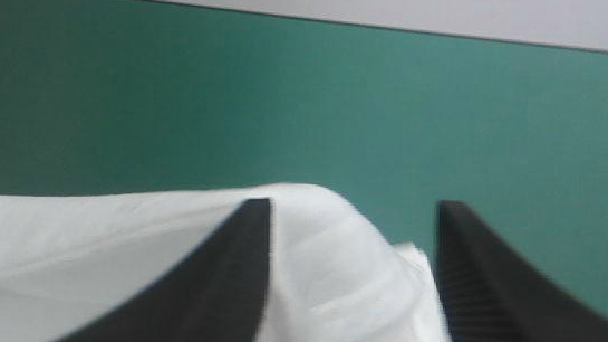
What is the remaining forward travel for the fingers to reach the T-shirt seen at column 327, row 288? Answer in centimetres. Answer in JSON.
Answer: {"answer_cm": 15.2}
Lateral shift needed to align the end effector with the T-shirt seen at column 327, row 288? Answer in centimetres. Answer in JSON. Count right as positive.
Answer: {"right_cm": -1.4}
